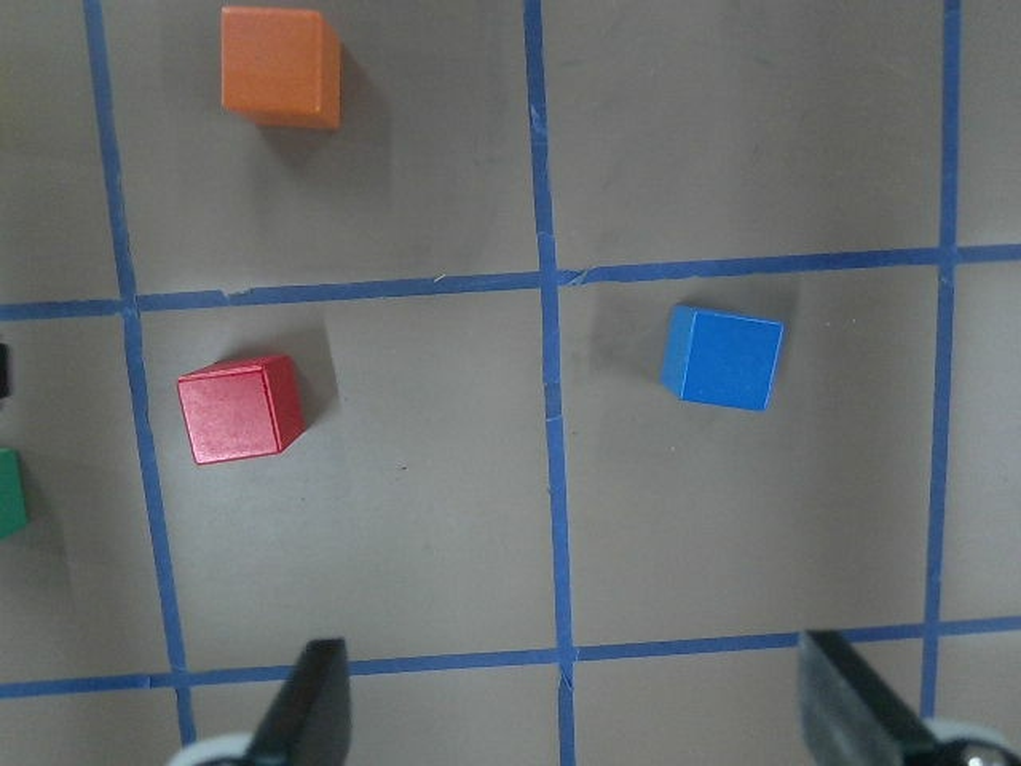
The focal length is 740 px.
### Which horizontal direction does the red block seen at column 243, row 406 take toward the green block seen at column 11, row 498 in this image, right or left?
Left

### Does the red block seen at column 243, row 406 have a width above 10 centimeters?
Nope

